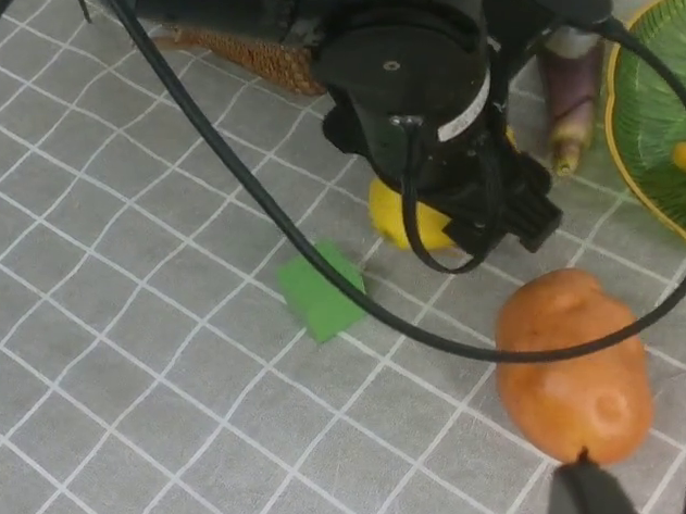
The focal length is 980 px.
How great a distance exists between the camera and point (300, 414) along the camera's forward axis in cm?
51.6

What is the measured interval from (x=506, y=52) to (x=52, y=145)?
334 millimetres

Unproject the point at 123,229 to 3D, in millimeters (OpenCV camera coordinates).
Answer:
(-136, -17, 602)

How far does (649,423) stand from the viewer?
18.11 inches

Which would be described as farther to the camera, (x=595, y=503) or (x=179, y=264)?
(x=179, y=264)

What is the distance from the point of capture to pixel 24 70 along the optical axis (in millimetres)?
697

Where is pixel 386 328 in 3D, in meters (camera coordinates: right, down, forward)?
(0.024, 0.039, 0.539)

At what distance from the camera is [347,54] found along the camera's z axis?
0.339m

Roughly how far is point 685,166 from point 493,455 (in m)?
0.195

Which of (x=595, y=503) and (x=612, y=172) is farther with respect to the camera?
(x=612, y=172)

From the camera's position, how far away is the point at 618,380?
0.448 meters

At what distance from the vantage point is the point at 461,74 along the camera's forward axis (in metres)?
0.356

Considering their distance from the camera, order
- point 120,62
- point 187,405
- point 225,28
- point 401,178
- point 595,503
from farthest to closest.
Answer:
point 120,62 > point 187,405 > point 401,178 > point 225,28 > point 595,503

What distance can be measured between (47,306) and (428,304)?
225 millimetres

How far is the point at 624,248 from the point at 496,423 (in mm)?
126

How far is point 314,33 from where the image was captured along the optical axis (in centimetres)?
34.0

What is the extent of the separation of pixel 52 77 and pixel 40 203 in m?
0.115

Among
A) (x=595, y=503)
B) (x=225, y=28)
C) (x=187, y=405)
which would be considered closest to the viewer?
(x=595, y=503)

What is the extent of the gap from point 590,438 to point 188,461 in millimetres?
201

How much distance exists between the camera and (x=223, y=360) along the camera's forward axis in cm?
54.0

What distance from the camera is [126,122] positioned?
65.4 cm

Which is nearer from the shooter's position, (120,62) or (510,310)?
(510,310)

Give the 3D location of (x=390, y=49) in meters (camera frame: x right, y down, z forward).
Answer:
(0.016, -0.070, 0.337)
